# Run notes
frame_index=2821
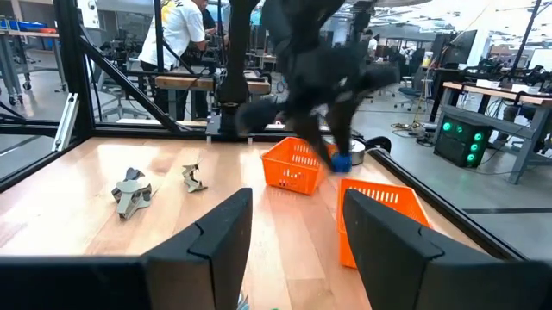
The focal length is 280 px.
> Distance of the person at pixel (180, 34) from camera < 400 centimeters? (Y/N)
Y
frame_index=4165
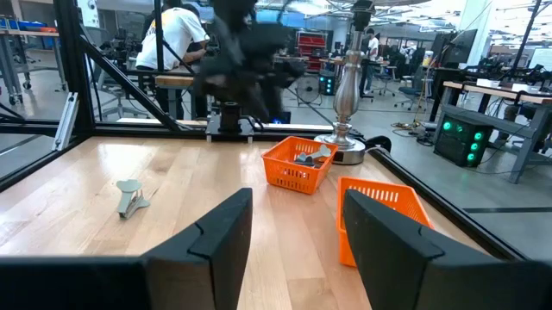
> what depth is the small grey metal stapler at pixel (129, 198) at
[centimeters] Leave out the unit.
39.8
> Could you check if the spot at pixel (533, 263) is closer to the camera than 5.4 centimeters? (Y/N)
Y
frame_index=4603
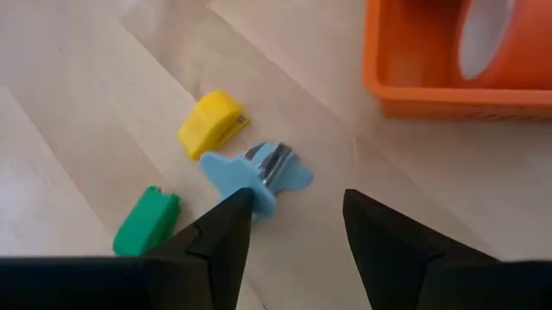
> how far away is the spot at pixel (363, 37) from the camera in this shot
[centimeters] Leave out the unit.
15.1
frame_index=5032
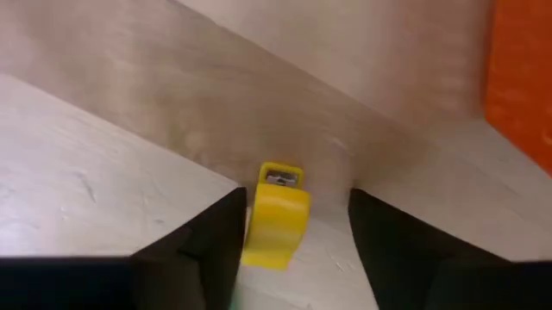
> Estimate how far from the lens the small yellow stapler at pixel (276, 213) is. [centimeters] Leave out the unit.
8.8
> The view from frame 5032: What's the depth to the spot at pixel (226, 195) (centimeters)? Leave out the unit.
9.7
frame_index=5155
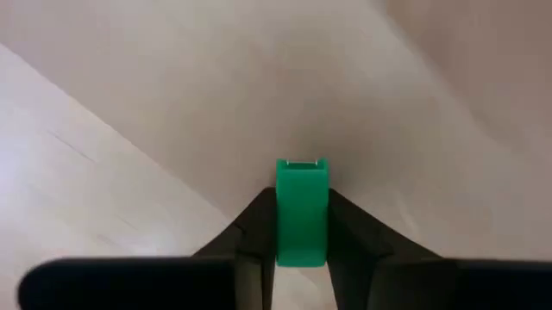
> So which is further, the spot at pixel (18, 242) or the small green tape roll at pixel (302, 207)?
spot at pixel (18, 242)
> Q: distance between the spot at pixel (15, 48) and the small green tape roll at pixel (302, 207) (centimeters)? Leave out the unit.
10.8
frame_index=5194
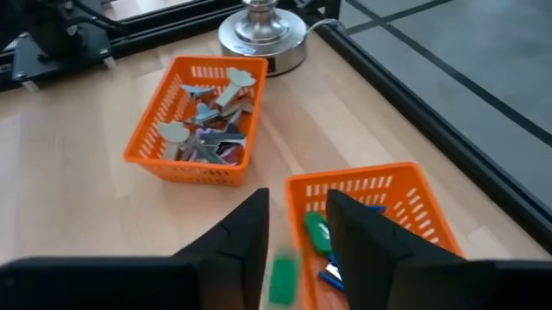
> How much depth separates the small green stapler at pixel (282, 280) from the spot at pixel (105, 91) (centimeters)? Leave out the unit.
15.3
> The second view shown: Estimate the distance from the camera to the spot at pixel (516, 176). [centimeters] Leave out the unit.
262.5
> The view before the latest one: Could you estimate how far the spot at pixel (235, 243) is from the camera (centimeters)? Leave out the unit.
6.5
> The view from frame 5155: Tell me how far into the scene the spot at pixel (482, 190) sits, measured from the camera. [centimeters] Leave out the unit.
10.1
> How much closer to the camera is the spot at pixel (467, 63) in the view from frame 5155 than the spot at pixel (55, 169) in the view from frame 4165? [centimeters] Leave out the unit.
43.7
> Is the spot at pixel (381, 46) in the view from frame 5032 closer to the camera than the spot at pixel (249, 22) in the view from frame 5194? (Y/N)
Y
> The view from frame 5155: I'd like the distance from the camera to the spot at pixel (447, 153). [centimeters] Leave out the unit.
9.7
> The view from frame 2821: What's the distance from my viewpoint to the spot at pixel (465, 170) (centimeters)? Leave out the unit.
283.8
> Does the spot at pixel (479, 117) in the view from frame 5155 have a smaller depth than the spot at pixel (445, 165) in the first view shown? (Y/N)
Y
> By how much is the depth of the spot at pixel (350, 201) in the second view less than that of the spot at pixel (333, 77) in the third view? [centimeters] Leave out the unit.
5.3
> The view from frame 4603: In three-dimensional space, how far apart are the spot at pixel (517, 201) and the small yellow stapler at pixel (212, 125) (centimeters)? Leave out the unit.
14.3
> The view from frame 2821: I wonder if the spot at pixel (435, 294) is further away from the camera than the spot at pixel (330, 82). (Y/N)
N
